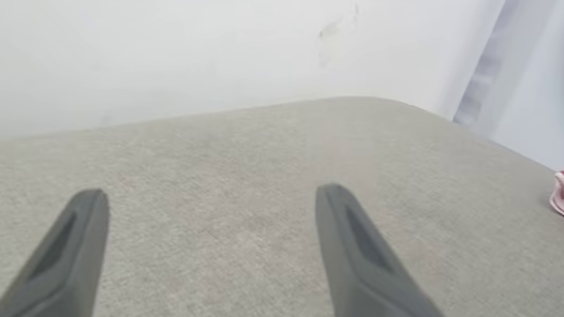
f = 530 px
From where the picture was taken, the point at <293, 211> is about 32cm away.
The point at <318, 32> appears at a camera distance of 78cm.
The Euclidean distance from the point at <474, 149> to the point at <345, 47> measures 36cm.
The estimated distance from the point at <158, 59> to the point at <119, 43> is 5cm.
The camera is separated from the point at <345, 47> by 83cm.
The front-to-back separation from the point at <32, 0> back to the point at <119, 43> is 8cm.
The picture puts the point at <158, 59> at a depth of 61cm.
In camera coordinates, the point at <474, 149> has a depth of 52cm.
